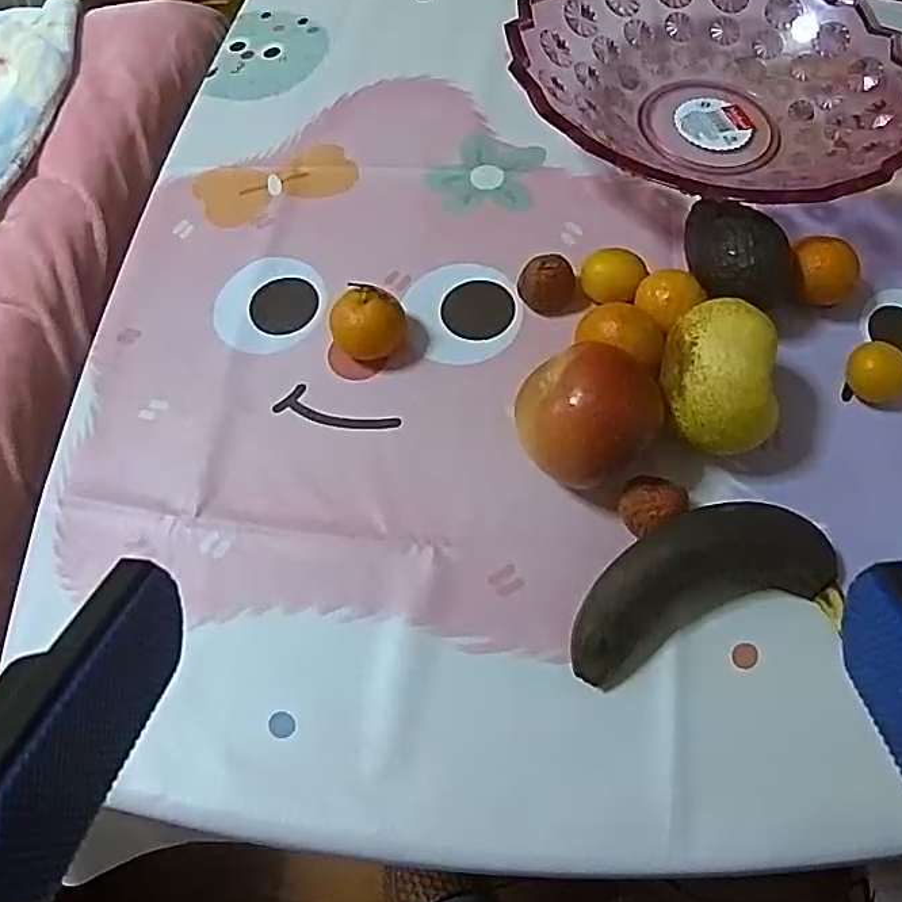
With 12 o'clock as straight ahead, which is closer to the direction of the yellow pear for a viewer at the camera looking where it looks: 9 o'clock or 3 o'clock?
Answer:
3 o'clock
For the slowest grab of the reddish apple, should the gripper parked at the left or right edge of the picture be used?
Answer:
left
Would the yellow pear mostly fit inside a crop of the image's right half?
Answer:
yes
